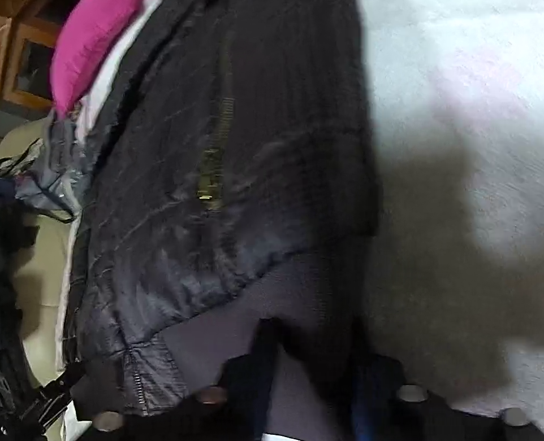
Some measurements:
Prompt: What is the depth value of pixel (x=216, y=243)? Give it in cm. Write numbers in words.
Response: Fourteen centimetres

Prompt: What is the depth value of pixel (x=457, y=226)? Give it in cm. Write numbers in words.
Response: Ten centimetres

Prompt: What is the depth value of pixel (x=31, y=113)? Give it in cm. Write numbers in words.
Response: One hundred twelve centimetres

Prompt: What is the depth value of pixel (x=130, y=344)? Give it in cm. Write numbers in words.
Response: Twenty-five centimetres

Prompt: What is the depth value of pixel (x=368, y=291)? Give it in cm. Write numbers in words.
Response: Twelve centimetres

